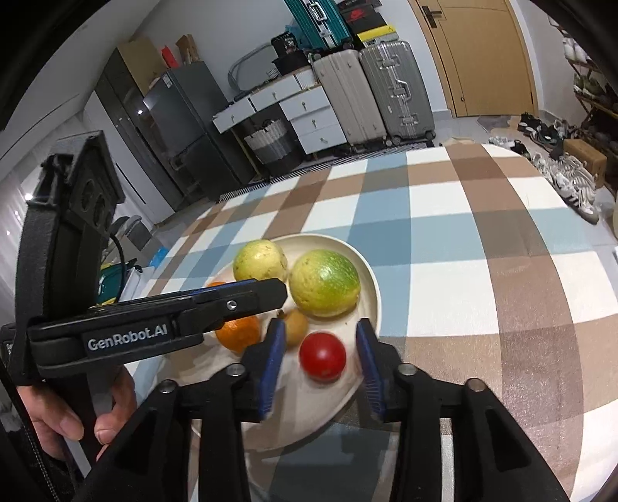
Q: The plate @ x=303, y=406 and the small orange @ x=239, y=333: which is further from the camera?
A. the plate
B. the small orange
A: B
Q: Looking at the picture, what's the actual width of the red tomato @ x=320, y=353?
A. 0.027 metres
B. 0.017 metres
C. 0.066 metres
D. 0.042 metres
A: A
